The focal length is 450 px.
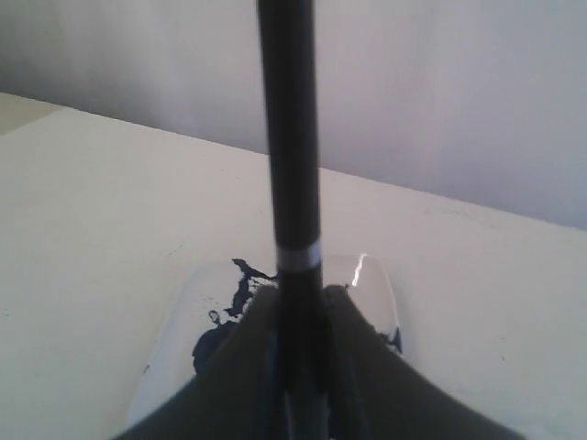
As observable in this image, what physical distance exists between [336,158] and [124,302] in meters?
0.417

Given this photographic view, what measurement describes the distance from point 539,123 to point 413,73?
16.9 centimetres

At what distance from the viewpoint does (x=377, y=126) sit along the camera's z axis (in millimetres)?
696

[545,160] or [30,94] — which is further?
[30,94]

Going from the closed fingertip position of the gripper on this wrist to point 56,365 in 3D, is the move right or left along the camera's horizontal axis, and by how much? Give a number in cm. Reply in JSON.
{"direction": "left", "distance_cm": 24.5}

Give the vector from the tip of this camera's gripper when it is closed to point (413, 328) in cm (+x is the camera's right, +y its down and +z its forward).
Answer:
(11.8, 9.4, 33.0)

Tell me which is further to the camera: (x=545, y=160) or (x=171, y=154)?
(x=171, y=154)

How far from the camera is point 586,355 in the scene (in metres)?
0.402

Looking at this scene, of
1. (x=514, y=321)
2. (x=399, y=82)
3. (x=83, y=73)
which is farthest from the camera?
(x=83, y=73)

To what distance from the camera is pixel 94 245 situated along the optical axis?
64.1 centimetres

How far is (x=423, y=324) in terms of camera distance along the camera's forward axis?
1.486 feet

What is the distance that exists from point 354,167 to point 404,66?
8.02 inches

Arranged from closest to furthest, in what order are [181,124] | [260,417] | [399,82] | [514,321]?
[260,417]
[514,321]
[399,82]
[181,124]

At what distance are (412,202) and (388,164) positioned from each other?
0.384ft

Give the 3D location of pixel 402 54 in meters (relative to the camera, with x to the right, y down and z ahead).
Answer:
(0.146, -0.195, 0.609)

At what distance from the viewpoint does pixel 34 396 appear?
44.1 centimetres

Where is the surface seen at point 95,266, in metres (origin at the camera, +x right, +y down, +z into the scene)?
(-0.259, 0.087, 0.598)

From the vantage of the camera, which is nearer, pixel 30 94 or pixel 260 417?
pixel 260 417

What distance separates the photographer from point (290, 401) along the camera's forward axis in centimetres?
10.4

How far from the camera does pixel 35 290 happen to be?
0.575 meters

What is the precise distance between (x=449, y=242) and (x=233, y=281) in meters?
0.263

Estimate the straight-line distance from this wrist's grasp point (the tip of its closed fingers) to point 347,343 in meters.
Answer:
0.035

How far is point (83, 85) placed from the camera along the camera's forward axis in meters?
1.165

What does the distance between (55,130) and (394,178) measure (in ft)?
2.566

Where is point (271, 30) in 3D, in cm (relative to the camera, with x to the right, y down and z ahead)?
(-0.3, -2.8, 7.4)

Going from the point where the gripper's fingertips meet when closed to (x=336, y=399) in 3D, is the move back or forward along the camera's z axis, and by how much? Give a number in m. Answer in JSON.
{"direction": "back", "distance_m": 0.027}

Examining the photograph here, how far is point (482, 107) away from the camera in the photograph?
1.922ft
